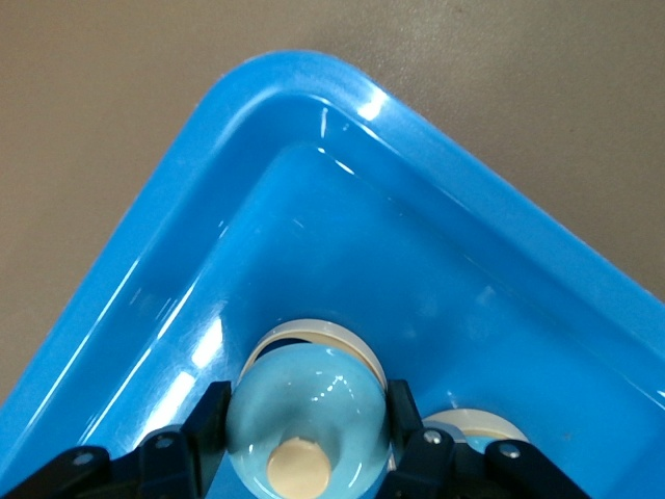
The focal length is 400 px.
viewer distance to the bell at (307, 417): 12.2 centimeters
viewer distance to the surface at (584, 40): 14.9 centimeters
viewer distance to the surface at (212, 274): 16.3 centimeters
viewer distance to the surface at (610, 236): 15.8 centimeters
